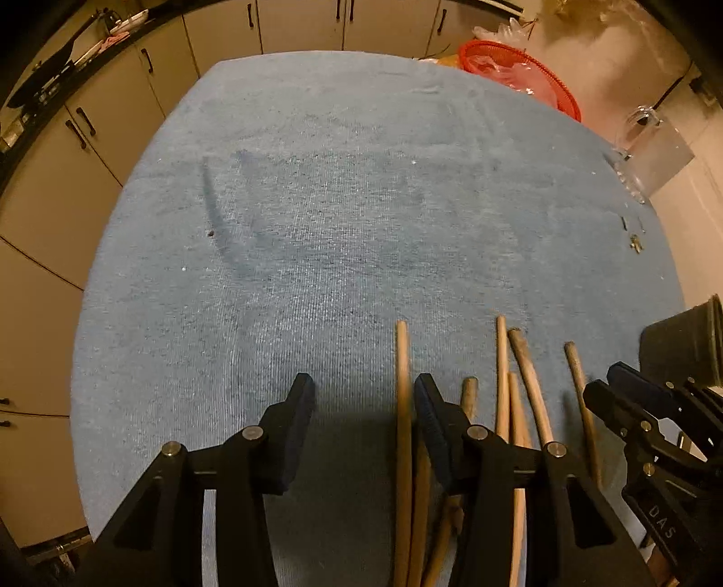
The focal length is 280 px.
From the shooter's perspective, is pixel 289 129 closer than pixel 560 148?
Yes

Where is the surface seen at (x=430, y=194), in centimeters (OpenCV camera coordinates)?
(4.7, -7.7, 17.0)

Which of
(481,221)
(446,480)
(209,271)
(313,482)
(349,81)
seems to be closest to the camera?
(446,480)

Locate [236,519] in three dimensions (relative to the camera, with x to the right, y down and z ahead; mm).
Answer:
(-28, 47, 44)

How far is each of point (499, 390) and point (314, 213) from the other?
148 millimetres

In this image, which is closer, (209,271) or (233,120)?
(209,271)

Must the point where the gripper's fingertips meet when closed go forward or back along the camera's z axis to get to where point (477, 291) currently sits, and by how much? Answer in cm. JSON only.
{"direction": "forward", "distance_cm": 2.3}

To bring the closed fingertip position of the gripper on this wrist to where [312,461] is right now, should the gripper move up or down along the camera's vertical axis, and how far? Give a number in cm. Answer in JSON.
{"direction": "down", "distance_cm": 3.9}

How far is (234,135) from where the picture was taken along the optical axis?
0.17m

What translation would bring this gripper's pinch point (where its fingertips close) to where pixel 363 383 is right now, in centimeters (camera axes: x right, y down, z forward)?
(0.2, 0.1, 0.3)

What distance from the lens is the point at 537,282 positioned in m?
0.16

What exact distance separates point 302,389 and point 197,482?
0.193 ft

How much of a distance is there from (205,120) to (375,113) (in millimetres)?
155

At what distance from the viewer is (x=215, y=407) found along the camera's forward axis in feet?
0.40

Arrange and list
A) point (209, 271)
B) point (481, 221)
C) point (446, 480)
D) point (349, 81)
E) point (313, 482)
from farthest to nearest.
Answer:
point (349, 81) → point (481, 221) → point (209, 271) → point (313, 482) → point (446, 480)

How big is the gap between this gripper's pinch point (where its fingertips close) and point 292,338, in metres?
0.04

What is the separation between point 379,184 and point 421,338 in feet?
0.34

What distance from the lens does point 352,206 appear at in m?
0.16

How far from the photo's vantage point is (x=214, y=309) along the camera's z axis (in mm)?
136

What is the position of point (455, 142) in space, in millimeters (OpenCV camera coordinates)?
(79, -140, 192)

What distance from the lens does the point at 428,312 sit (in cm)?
14.7

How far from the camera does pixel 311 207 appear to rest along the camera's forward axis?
6.23 inches

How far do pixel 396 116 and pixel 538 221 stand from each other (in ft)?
0.48

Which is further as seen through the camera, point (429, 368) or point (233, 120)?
point (233, 120)

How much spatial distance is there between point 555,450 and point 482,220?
0.15 m

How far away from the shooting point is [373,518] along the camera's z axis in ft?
0.37

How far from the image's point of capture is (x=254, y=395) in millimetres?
126
